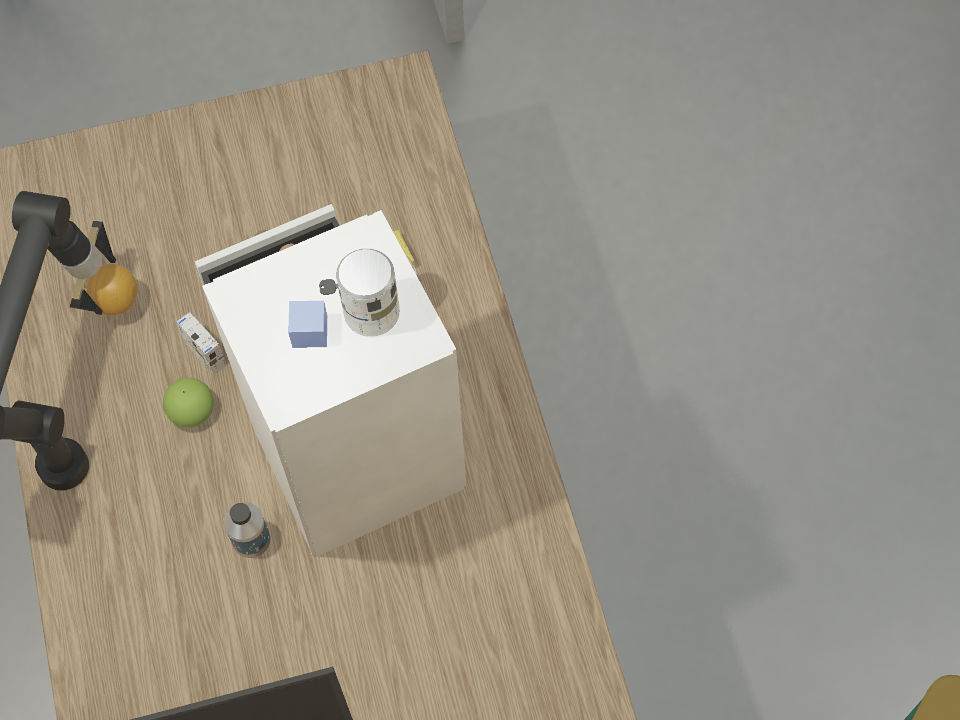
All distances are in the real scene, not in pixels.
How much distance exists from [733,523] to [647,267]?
23.56 inches

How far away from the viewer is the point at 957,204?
353.6 cm

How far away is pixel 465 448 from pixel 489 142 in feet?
4.01

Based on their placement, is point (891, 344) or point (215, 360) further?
point (891, 344)

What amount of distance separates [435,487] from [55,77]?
175.1cm

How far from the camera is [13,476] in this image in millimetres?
3300

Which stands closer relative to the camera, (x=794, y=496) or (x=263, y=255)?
(x=263, y=255)

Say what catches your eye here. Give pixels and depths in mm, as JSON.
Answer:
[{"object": "can", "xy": [368, 292], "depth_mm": 2040}, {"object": "box", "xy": [201, 343], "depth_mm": 2586}]

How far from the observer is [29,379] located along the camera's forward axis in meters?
2.65

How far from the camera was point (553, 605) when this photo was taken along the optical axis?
2.47 m

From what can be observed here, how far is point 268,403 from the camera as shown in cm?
209.7

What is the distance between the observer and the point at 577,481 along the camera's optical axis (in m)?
3.27

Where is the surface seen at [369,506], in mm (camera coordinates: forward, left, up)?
(2434, 165, -218)

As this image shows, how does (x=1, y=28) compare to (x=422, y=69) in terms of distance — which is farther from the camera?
(x=1, y=28)

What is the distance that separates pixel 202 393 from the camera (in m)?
2.56

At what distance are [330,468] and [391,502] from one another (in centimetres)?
23.0

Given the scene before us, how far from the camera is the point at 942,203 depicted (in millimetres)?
3538

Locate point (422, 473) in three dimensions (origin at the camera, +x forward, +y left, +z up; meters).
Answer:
(2.420, 0.085, -0.168)
